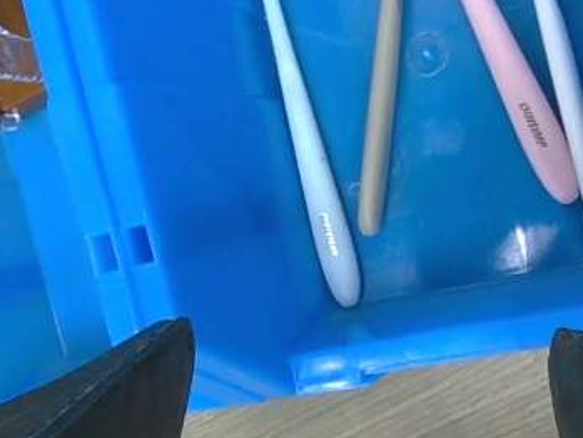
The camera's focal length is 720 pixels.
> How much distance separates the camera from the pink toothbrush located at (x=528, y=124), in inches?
approx. 10.3 inches
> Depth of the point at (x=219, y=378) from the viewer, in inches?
approx. 9.4 inches
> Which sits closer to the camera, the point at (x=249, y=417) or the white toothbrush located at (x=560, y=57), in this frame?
the white toothbrush located at (x=560, y=57)
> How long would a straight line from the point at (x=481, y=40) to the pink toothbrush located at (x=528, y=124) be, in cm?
approx. 3.6 centimetres
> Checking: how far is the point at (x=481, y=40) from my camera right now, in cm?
approx. 26.5 centimetres
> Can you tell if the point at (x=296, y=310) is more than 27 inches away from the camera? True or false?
false
